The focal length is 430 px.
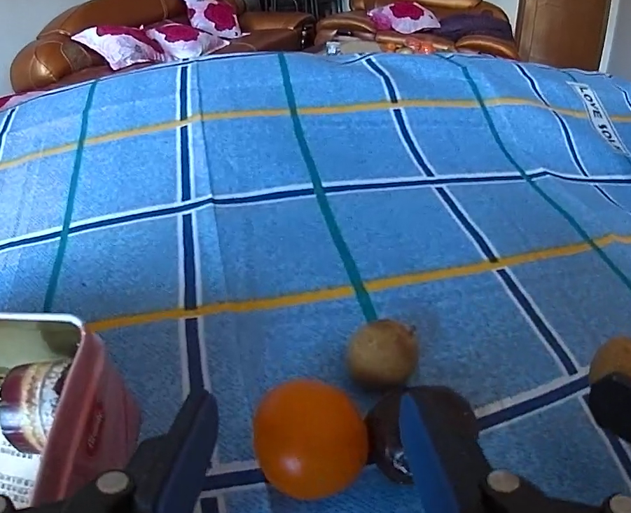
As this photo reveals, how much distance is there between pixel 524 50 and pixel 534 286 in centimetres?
414.1

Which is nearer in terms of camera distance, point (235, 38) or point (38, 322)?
point (38, 322)

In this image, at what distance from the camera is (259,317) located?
0.599 ft

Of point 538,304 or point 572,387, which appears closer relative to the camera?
point 572,387

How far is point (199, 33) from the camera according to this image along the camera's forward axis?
88.41 inches

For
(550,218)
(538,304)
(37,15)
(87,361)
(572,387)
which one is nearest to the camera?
(87,361)

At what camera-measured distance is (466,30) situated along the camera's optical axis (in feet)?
9.230

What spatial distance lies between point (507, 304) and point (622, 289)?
3.21 inches

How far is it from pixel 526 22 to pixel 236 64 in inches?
159.60

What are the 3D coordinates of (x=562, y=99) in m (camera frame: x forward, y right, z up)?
(0.342, 0.235, 0.154)

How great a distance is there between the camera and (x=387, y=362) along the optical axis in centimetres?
14.4

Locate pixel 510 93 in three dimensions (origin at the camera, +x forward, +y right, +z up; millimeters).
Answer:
(323, 166, 142)

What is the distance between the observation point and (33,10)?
1.756 metres

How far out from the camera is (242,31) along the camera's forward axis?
274.4 centimetres

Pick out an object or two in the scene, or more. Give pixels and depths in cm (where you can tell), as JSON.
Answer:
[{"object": "dark wrinkled fruit", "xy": [393, 436]}, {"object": "brown round fruit", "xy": [381, 353], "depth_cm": 14.6}]

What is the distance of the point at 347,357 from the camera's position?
0.501 feet

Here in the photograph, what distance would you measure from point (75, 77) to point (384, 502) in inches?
87.40

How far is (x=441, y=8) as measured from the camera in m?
2.994
